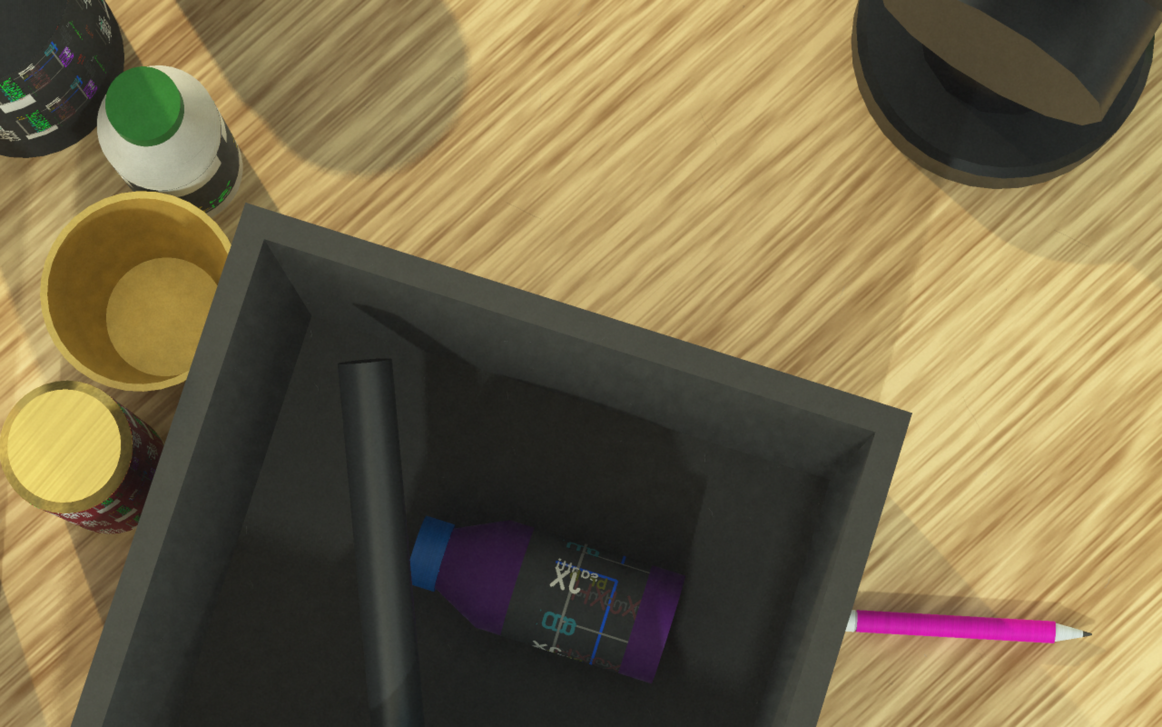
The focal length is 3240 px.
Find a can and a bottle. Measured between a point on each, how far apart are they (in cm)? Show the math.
Can: pixel (80, 456), depth: about 128.3 cm
Bottle: pixel (170, 137), depth: about 129.8 cm
Offset across the image: about 13.2 cm
Depth offset = 129.8 - 128.3 = 1.5 cm
Straight-line distance = sqrt(offset across the image^2 + depth offset^2) = sqrt(13.2^2 + 1.5^2) = 13.3 cm
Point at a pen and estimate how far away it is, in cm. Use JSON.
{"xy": [960, 626], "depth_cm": 139.9}
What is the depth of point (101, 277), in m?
1.402
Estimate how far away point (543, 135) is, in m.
1.434
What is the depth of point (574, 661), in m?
1.404
